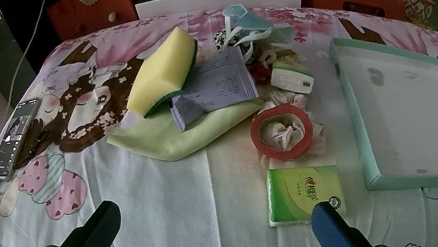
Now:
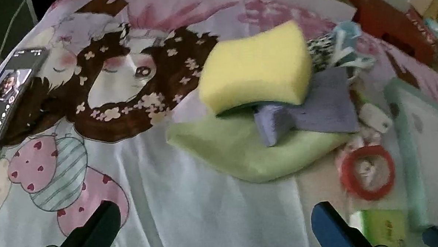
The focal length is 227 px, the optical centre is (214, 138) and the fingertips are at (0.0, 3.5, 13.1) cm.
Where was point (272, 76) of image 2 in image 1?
[154, 75]
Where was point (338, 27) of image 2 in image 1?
[226, 14]
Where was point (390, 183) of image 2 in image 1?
[306, 139]
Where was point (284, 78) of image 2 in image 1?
[158, 73]
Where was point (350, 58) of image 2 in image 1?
[242, 36]
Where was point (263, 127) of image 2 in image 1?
[176, 117]
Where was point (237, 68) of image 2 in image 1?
[144, 77]
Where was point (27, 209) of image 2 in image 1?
[28, 206]
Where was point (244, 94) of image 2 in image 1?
[151, 95]
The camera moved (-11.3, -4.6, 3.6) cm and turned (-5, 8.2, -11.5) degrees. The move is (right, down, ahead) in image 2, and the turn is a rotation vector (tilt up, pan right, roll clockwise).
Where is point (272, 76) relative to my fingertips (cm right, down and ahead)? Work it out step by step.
Same point in image 1: (154, 75)
Lens distortion: small
Without the rotation = (154, 75) rotated by (5, -8.2, 11.5) degrees = (133, 35)
Parallax in x = 133 − 272 = -139 px
Pixels from centre = 133 − 214 = -81 px
Depth = (focal length × move right − pixels from centre × move ahead) / parallax = (227 × (-11.3) − (-81) × 3.6) / (-139) = (-2565.1 − (-291.6)) / (-139) = -2273.5 / (-139) = 16.4 cm
Right of the camera ≈ 4.4 cm
Down from the camera ≈ -4.7 cm
From the fingertips = (right, down, depth) − fingertips = (4.4, -4.7, 16.4) − (0.0, 3.5, 13.1) = (4.4, -8.2, 3.3) cm
If I closed now, would that point be between the fingertips? no
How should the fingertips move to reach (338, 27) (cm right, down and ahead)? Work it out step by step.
Same point in image 1: (226, 14)
Lens distortion: too large to triangulate
Estimated depth ≈ 18.0 cm
Right of the camera ≈ 12.2 cm
Down from the camera ≈ -10.9 cm
From the fingertips = (right, down, depth) − fingertips = (12.2, -10.9, 18.0) − (0.0, 3.5, 13.1) = (12.2, -14.4, 4.9) cm
If I closed now, would that point be between the fingertips? no
